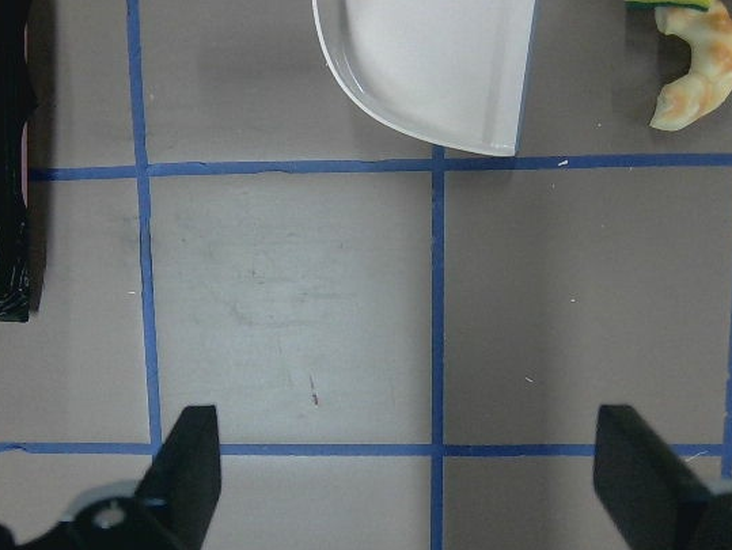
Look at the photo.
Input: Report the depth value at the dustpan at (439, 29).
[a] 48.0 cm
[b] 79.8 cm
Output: a
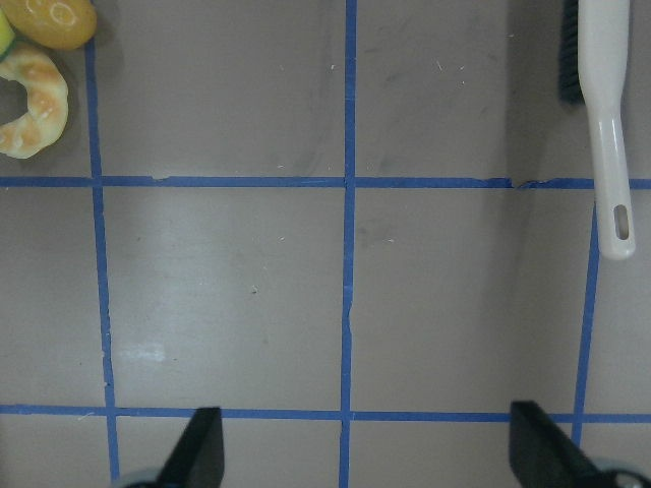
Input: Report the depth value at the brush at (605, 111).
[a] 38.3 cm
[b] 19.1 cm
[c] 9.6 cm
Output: a
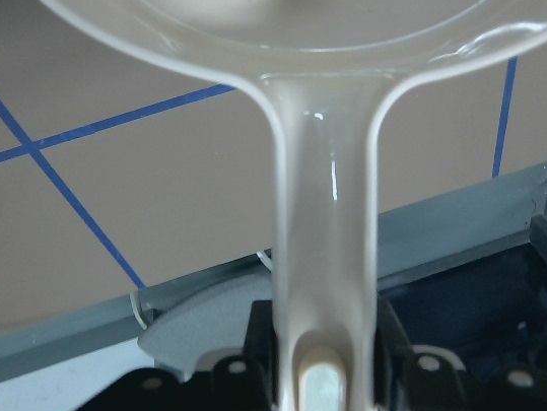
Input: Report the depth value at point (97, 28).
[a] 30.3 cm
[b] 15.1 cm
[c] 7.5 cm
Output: b
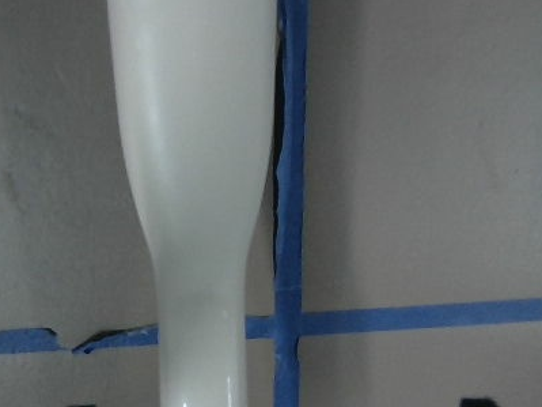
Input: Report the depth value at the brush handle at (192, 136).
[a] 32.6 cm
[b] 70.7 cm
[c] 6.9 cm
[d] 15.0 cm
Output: d
